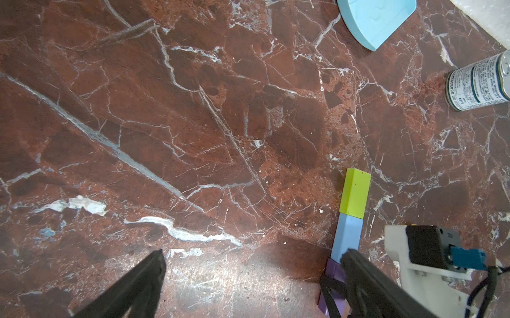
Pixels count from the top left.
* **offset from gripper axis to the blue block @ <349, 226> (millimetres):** right: 128 / down: 97
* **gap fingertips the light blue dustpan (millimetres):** 364
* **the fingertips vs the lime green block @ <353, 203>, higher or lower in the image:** lower
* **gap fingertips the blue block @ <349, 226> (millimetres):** 195
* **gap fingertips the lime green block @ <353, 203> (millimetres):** 199
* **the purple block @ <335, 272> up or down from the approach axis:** down
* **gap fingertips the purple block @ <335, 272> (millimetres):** 192
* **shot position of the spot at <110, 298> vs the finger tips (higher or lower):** lower
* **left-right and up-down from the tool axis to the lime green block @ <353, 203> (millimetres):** right: 134 / down: 72
